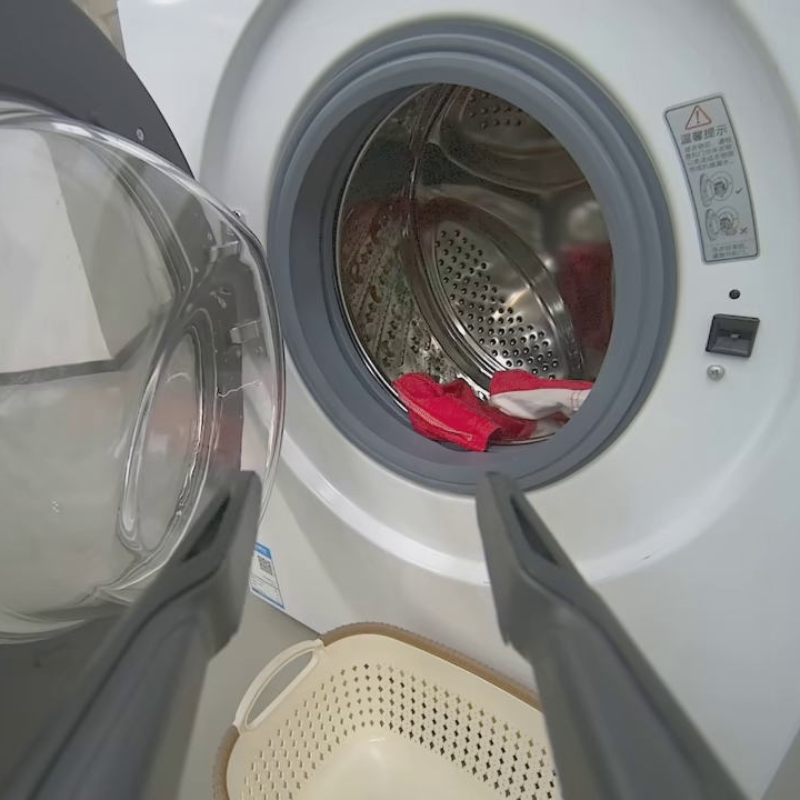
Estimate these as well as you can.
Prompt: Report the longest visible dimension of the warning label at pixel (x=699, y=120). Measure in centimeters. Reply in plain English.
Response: Approximately 8.2 cm.

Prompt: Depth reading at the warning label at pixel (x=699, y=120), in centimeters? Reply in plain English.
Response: The camera is 26.7 cm from the warning label at pixel (x=699, y=120).

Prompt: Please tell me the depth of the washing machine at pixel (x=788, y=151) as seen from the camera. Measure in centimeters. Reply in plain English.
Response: 24.4 cm or so.

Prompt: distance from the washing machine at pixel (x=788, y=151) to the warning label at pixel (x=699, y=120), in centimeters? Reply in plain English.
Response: Around 4.5 cm, point to point.

